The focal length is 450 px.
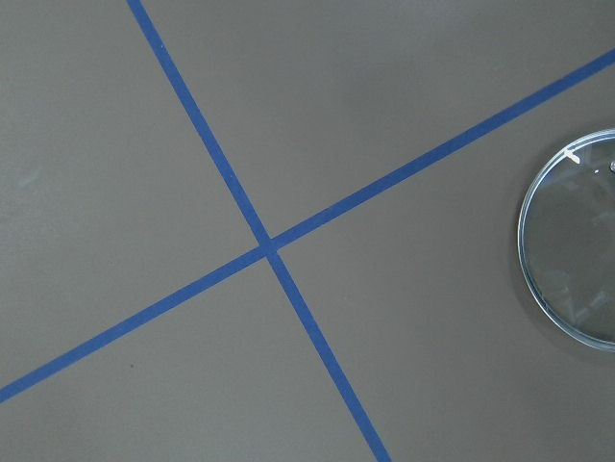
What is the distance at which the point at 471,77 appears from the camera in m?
0.36

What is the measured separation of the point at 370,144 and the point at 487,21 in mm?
137

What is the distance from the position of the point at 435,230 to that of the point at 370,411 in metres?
0.15

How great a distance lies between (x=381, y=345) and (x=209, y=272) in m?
0.15

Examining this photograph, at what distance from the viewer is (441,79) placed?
1.173ft

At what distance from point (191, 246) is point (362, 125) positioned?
168 mm

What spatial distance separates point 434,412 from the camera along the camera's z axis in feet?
1.15

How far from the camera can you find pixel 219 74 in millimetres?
361

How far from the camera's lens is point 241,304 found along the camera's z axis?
1.165ft

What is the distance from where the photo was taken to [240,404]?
35.3cm

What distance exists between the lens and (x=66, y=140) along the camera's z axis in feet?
1.19

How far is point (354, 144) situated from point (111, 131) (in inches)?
7.72

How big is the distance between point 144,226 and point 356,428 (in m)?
0.23

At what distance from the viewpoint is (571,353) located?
34.8 centimetres

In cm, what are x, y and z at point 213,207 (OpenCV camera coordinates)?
(-7.5, -2.0, 35.8)

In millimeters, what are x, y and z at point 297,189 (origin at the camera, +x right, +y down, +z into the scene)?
(-8, -35, 357)

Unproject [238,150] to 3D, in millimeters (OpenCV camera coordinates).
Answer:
(-55, -66, 359)

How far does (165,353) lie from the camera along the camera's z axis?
355mm
